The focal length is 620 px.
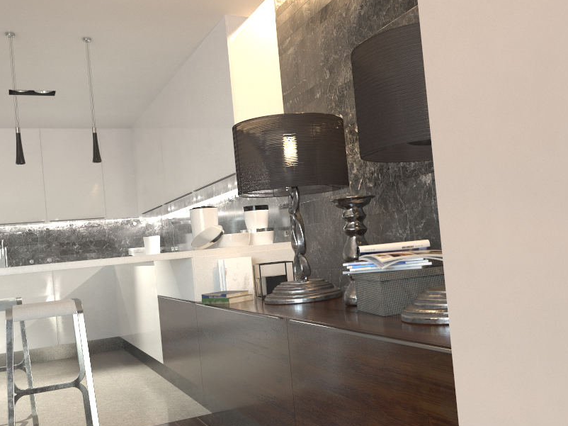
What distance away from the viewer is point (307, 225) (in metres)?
3.97

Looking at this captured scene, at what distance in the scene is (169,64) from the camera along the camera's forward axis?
200 inches

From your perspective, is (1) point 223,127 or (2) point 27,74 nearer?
(1) point 223,127

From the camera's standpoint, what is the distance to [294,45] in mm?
3988

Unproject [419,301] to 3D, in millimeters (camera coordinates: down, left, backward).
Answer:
(297, -455, -2056)

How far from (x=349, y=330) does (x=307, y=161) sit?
1.20 m

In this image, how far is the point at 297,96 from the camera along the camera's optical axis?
4.00 metres

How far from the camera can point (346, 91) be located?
3.40 m

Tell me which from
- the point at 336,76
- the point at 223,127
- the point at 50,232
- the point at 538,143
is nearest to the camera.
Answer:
the point at 538,143

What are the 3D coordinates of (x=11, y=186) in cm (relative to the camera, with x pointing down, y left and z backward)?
(-28, 290, -696)

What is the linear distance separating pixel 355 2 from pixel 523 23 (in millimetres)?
2442

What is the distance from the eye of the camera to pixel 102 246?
7.58 meters

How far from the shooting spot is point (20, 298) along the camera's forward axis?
4.15m

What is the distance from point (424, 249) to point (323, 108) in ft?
4.44

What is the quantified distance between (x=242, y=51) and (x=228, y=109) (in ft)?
1.27

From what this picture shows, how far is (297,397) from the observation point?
2497 millimetres

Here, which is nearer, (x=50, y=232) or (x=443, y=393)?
(x=443, y=393)

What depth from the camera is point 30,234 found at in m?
7.30

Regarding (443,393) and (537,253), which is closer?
(537,253)

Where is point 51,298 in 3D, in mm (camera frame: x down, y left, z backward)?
(903, 2431, -6771)

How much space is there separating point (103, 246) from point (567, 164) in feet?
23.6

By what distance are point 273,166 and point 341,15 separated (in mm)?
984

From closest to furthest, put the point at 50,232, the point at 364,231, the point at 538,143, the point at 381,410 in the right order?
the point at 538,143, the point at 381,410, the point at 364,231, the point at 50,232
